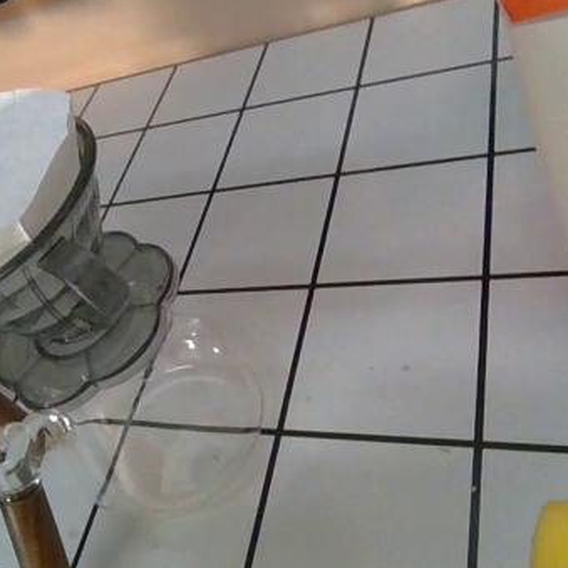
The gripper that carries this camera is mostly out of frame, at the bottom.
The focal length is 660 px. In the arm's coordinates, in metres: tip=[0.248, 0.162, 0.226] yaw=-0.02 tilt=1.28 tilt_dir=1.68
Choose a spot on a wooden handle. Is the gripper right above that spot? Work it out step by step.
Wooden handle: pixel (25, 510)
Where the gripper would land: below the image
Error right in the image ≈ -0.146 m
Error up in the image ≈ 0.098 m
Image right, in the arm's axes = (cos(yaw), sin(yaw)) = (cos(-0.02), sin(-0.02)) = (1.000, -0.020)
Image up, in the arm's axes = (-sin(yaw), cos(yaw)) = (0.020, 1.000)
Move = error right × image right + error up × image up = -0.146 × (1.000, -0.020) + 0.098 × (0.020, 1.000) = (-0.144, 0.101) m
Target = tip + move = (0.248, 0.162) + (-0.144, 0.101) = (0.104, 0.263) m
Length of the move = √((-0.144)² + 0.101²) = 0.176 m
Lined up (within 0.02 m)? 0.176 ≥ 0.02, so no
